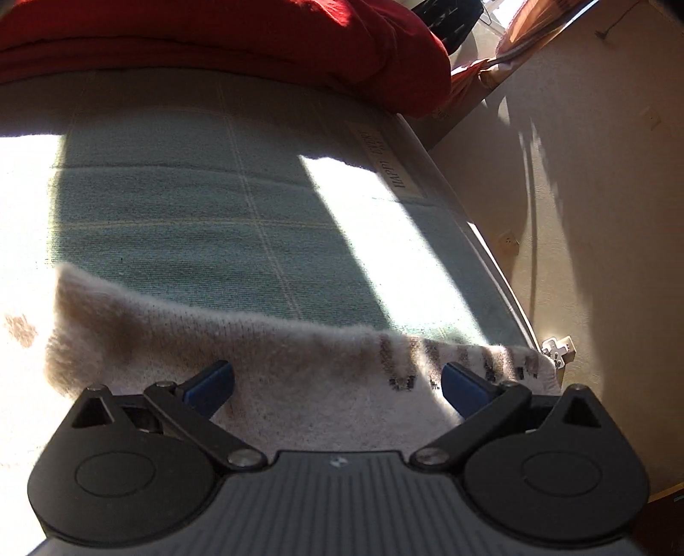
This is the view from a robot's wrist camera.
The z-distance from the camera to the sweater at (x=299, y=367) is 17.3 cm.
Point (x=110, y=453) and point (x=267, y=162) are 28.0 cm apart.
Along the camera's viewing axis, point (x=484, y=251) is 50.8 cm out.
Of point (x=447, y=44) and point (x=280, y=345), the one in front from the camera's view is point (x=280, y=345).
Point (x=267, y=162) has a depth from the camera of 28.2 cm.
